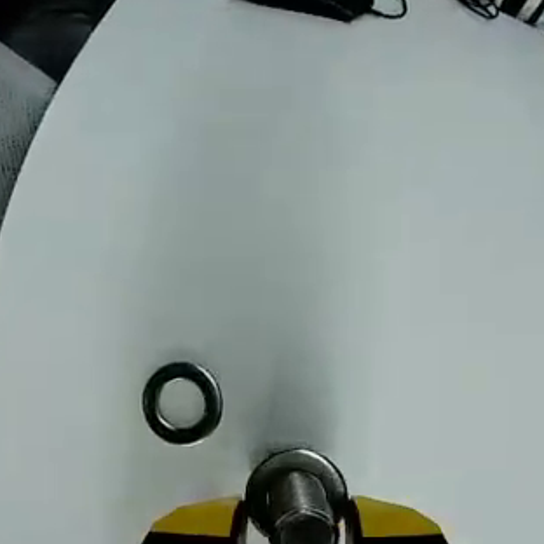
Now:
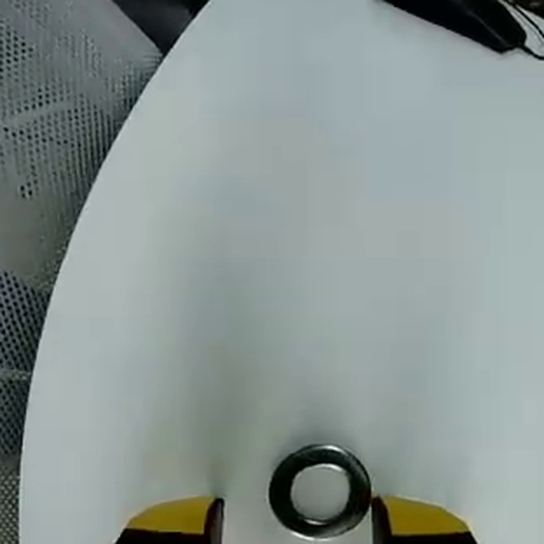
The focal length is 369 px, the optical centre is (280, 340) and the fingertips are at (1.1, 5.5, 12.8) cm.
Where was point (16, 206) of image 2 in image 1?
out of view
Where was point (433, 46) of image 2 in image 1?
[286, 30]
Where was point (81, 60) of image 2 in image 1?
out of view
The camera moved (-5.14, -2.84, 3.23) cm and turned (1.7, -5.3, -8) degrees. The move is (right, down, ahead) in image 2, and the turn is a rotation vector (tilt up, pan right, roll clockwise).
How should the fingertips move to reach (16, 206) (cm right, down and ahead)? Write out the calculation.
Same point in image 1: out of view, so can't triangulate
Depth ≈ 14.0 cm
Right of the camera ≈ -13.2 cm
Down from the camera ≈ -6.7 cm
From the fingertips = (right, down, depth) - fingertips = (-13.2, -6.7, 14.0) - (1.1, 5.5, 12.8) = (-14.3, -12.2, 1.2) cm
Between the fingers? no
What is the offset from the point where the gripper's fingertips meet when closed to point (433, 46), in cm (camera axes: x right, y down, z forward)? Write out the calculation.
Same point in image 1: (286, 30)
Lens distortion: too large to triangulate
Depth ≈ 16.1 cm
Right of the camera ≈ 9.6 cm
Down from the camera ≈ -18.5 cm
From the fingertips = (right, down, depth) - fingertips = (9.6, -18.5, 16.1) - (1.1, 5.5, 12.8) = (8.5, -24.0, 3.3) cm
Between the fingers? no
